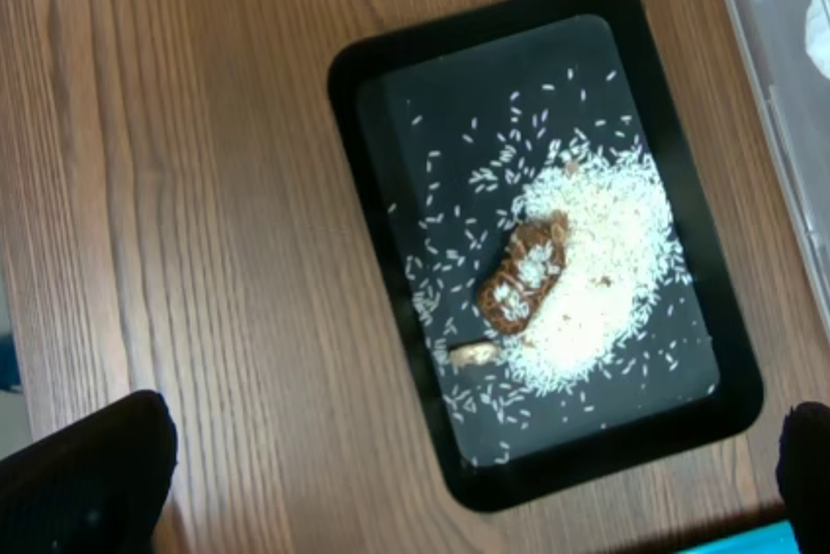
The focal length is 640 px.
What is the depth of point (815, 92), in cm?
39.4
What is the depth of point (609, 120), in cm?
39.6
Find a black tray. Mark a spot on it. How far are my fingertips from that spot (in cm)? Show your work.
Where the fingertips would meet: at (474, 429), depth ~ 9.5 cm
Black tray: at (423, 81), depth ~ 39.5 cm
Forward = object depth - fingertip depth = 39.5 - 9.5 = 30.0 cm
Right of the fingertips ~ -3.4 cm
Down from the fingertips ~ -11.0 cm
Straight-line distance = sqrt(forward**2 + right**2 + down**2) = sqrt(30.0**2 + (-3.4)**2 + (-11.0)**2) = 32.1 cm
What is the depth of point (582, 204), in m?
0.391
